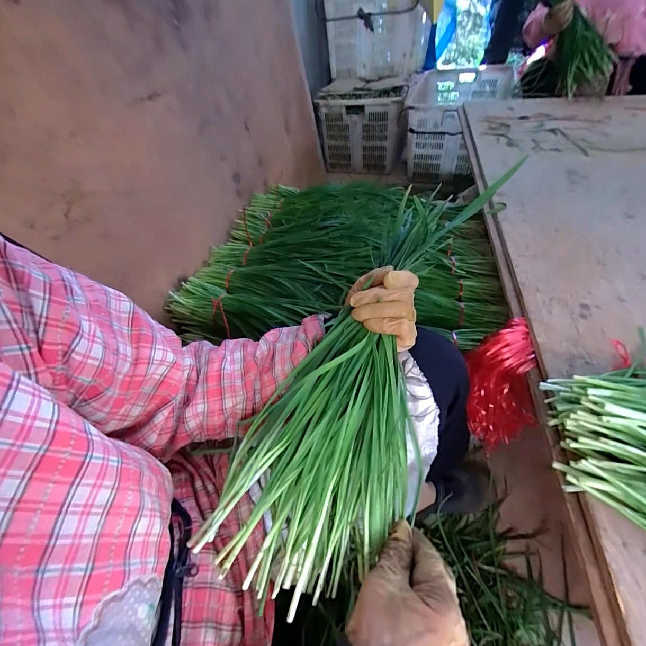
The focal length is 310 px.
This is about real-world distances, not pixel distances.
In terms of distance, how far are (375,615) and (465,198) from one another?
1359 millimetres

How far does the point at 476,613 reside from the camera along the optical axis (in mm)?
484

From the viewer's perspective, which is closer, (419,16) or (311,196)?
(311,196)

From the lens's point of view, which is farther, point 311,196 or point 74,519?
point 311,196

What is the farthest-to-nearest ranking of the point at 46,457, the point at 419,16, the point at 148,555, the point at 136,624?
the point at 419,16 → the point at 148,555 → the point at 136,624 → the point at 46,457

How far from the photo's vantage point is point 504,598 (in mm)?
520

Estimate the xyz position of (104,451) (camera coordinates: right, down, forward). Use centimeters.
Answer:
(-14.0, 8.2, 19.5)

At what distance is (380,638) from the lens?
0.639ft

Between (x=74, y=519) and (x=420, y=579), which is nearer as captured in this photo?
(x=74, y=519)

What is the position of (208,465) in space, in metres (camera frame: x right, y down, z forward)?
(-0.128, 0.160, 0.343)

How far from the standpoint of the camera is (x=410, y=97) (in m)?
1.43

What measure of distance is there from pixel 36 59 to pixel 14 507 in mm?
592

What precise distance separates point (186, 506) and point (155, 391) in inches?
4.50

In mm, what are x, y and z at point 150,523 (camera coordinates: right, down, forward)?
(-121, 141, 215)

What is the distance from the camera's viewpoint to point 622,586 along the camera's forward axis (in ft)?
0.84

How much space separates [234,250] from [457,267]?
1.880 ft

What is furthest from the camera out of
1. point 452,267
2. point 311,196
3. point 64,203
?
point 311,196

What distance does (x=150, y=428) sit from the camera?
0.29 metres

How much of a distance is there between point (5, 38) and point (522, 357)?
80.8cm

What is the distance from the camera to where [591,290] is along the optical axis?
0.47m

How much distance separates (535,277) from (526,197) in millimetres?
267

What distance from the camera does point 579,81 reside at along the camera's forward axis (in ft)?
3.65

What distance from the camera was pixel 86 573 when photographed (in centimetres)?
17.7
